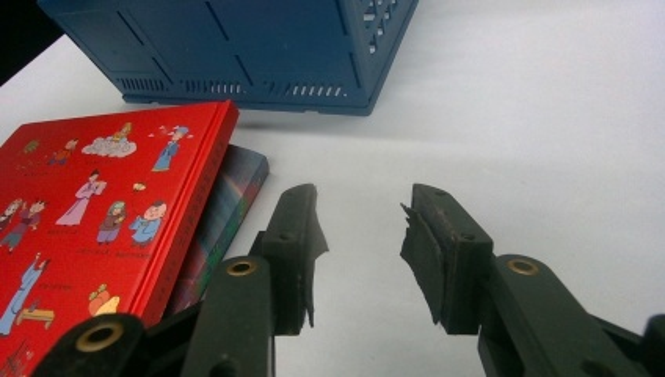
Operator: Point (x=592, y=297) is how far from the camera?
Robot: About 0.134 metres.
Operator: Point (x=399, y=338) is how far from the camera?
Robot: About 0.144 metres.
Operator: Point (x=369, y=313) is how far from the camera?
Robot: About 0.153 metres.
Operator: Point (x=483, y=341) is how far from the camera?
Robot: About 0.071 metres.
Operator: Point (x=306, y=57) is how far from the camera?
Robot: About 0.205 metres.
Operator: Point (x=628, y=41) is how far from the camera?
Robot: About 0.206 metres.
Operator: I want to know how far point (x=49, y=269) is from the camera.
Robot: About 0.159 metres.
